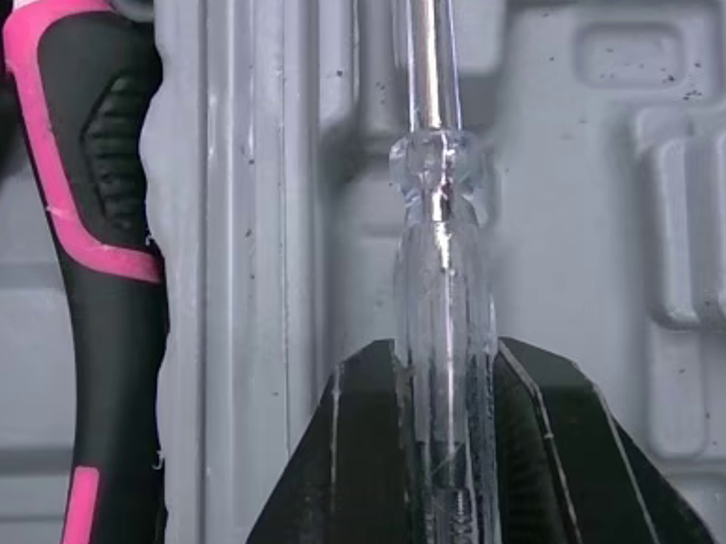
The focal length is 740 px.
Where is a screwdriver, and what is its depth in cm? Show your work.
Position in the image: (438, 163)
Opposite edges: (397, 292), (487, 287)
Span in pixels = sqrt((487 - 397)^2 + (292 - 287)^2) = 90 px
Actual span ≈ 1.2 cm
Distance from the camera = focal length * actual span / span in pixels = 740 * 1.2 / 90 = 9.9 cm
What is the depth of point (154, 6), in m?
0.104
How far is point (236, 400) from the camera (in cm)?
10.1
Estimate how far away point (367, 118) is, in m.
0.114
